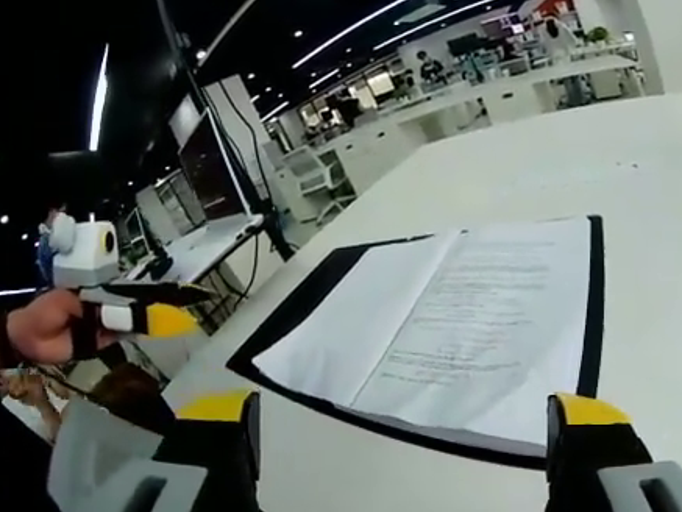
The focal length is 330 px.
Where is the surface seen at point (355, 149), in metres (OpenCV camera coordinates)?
(0.109, -0.976, 2.914)

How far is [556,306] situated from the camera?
24.3cm

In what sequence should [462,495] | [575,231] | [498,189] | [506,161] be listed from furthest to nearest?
[506,161], [498,189], [575,231], [462,495]

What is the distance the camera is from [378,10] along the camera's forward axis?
4246mm

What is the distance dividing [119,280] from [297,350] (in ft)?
0.788

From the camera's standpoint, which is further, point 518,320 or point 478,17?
point 478,17

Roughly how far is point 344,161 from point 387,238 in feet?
8.568

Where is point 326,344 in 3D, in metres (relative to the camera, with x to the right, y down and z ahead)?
(-0.019, 0.105, 0.387)

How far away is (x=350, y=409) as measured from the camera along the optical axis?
0.277 metres

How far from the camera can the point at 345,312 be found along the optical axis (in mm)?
433

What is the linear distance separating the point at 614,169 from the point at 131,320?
2.194 feet

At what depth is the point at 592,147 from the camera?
486 millimetres

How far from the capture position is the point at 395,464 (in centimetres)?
21.3

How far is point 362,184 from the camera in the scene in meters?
3.046

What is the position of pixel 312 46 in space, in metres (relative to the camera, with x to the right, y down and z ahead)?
(-0.618, -3.545, 4.806)

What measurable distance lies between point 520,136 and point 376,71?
5508 mm

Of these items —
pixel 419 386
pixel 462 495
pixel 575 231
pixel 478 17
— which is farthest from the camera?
pixel 478 17

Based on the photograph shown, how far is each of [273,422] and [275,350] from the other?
12.2 cm

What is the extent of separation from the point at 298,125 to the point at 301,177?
7.837ft

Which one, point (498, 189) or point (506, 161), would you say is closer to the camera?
point (498, 189)

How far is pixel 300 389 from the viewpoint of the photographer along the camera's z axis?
0.342 metres

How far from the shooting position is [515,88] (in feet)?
6.117

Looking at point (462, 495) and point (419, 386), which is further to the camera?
point (419, 386)
